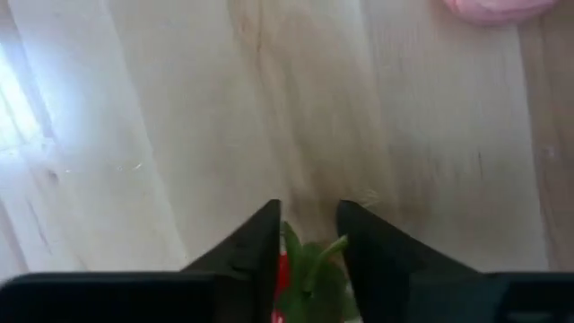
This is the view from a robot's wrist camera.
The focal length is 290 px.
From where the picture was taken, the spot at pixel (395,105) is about 93 millimetres away.
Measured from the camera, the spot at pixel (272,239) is 77 millimetres away.
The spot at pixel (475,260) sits 98 millimetres from the camera.
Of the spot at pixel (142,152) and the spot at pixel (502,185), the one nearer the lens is the spot at pixel (502,185).
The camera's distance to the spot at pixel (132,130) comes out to 111 millimetres.
